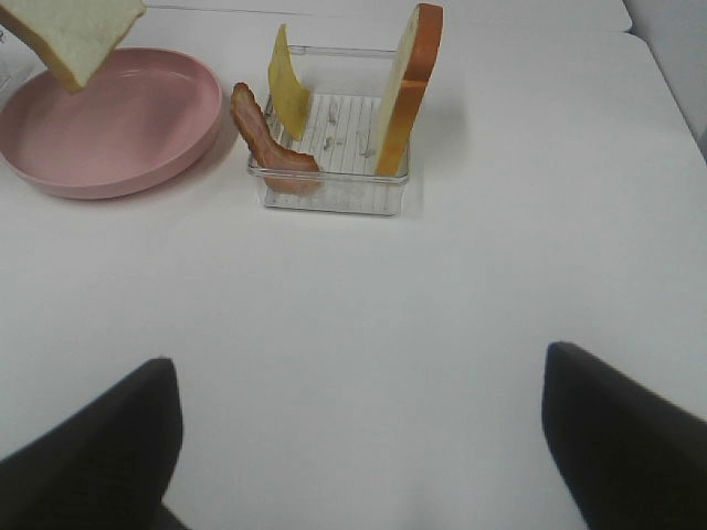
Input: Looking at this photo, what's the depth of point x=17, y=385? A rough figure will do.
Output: 15 in
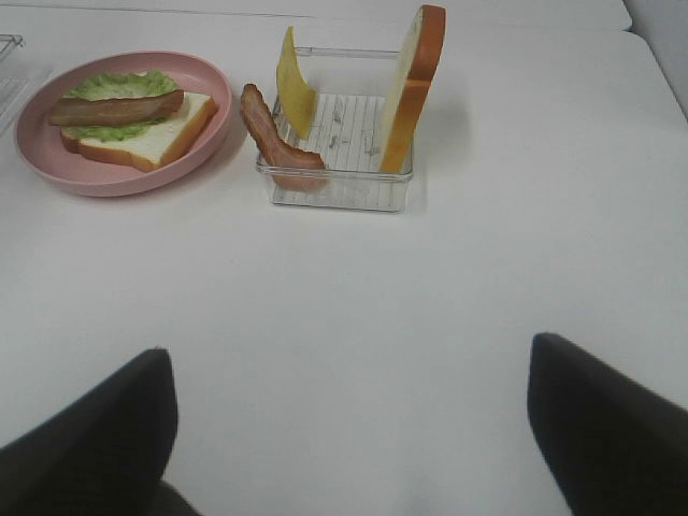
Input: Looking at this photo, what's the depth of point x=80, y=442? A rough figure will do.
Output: 3 in
